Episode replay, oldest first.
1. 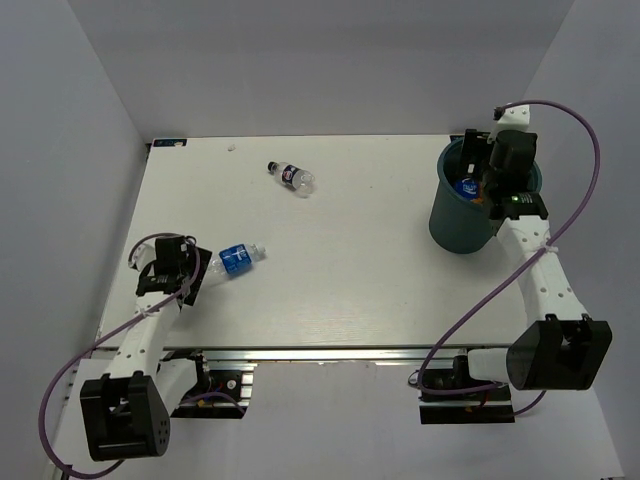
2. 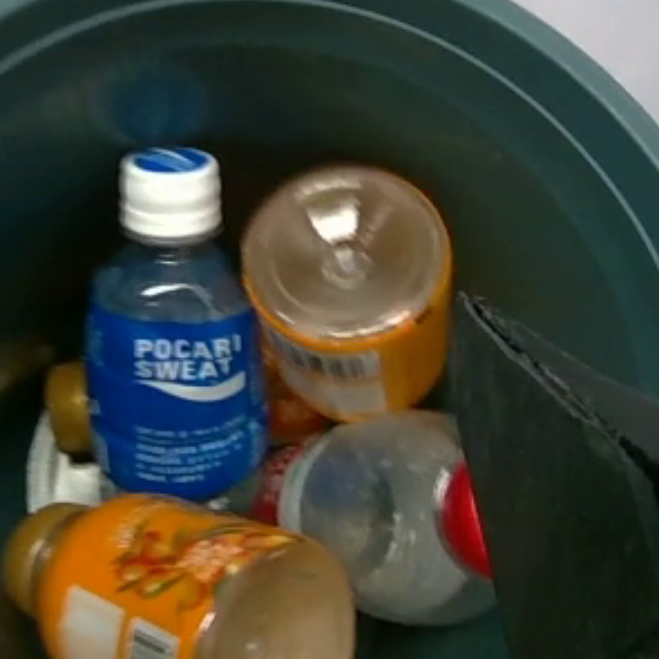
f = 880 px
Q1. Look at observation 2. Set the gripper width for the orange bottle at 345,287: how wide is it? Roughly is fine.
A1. Roughly 6 cm.

